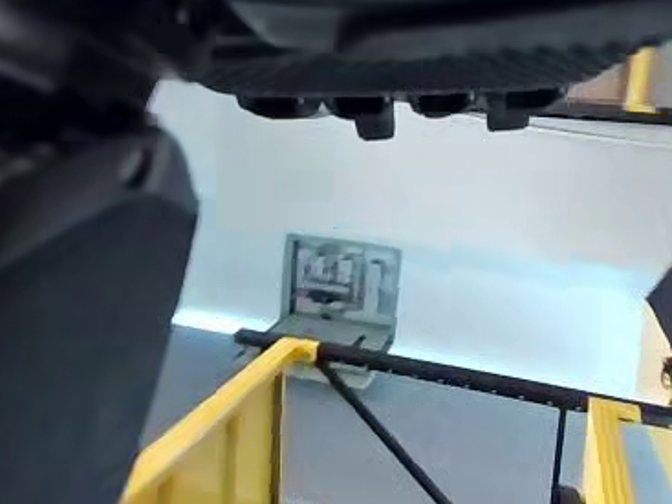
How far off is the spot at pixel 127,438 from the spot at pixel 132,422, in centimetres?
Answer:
0.2 cm
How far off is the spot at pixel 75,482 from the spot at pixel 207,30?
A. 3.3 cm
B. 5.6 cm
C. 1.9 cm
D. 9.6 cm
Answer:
B. 5.6 cm
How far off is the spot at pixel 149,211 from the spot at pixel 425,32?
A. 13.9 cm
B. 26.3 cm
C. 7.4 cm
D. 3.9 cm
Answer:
D. 3.9 cm
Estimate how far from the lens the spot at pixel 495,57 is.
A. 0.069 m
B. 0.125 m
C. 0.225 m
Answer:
A. 0.069 m
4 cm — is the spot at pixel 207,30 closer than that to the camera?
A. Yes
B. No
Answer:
B. No
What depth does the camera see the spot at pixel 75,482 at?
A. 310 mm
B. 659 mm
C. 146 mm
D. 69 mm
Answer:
D. 69 mm
